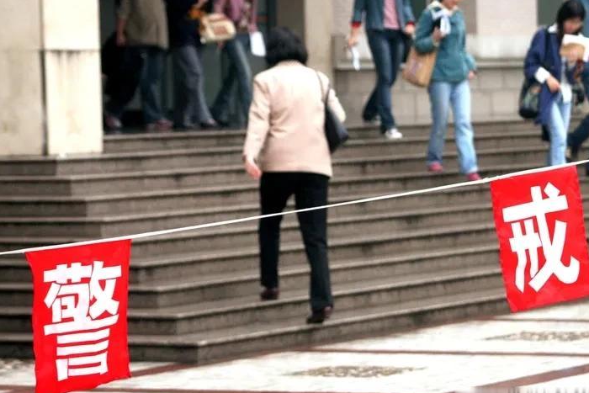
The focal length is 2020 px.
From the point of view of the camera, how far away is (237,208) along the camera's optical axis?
1511cm

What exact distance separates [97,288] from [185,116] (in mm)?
7650

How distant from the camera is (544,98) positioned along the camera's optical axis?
56.3 ft

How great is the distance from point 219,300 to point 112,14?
648 cm

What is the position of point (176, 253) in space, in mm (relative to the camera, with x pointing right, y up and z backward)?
(-811, -392, -13873)

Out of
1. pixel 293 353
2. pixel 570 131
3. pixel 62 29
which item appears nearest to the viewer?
pixel 293 353

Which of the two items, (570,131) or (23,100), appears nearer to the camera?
(23,100)

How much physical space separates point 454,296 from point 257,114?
2548mm

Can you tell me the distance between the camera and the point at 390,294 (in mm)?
14277

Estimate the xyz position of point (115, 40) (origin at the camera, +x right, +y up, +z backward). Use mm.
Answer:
(-1604, 1397, -18151)

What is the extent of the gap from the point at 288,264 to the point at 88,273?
4554 mm

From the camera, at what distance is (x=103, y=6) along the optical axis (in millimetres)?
19184

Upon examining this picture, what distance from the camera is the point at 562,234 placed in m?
12.8

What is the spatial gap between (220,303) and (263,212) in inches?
26.0

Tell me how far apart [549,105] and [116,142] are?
377 cm

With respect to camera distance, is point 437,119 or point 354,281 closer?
point 354,281

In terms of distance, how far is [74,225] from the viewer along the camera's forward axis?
14.0m

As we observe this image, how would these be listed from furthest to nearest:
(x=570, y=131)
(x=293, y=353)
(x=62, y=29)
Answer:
(x=570, y=131), (x=62, y=29), (x=293, y=353)

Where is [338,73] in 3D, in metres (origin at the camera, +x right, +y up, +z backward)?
(0.45, 1.25, -20.64)

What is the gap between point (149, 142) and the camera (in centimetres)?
1616

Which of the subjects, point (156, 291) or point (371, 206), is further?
point (371, 206)

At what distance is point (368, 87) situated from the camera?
2103cm

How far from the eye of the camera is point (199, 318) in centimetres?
1274
